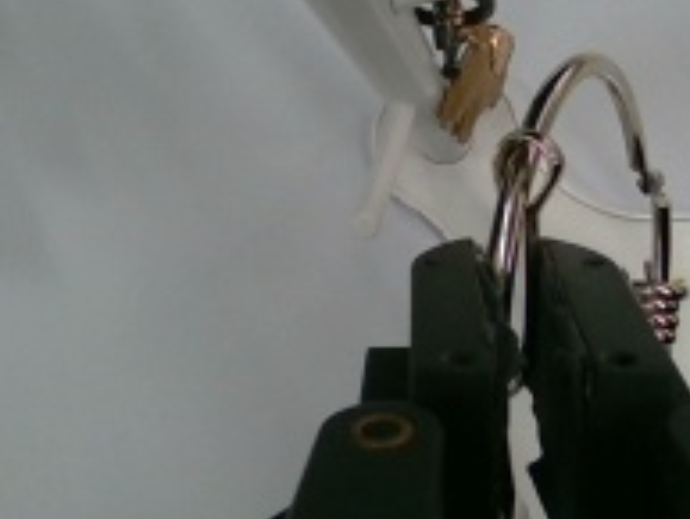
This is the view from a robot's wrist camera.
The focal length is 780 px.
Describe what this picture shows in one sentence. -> A dark gripper holds a shiny silver metal ring with a smaller ring looped on it, above a pale surface with white objects and a brass-coloured metal piece in the background.
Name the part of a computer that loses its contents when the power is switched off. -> RAM (main memory)
Range to the point at (44, 91) in inches? -> 14.3 inches
how far is the point at (334, 116) from the point at (462, 345) in real life
Report lengths in inches. -> 9.7 inches
Estimate how far the point at (44, 91) lies from the point at (473, 73) in the physical scene. Report lengths in inches. -> 8.5 inches
Please tell me the depth of the point at (473, 73) as seen from the camera. Report lengths in inches. -> 9.0 inches
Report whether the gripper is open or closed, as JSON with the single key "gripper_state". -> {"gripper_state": "closed"}
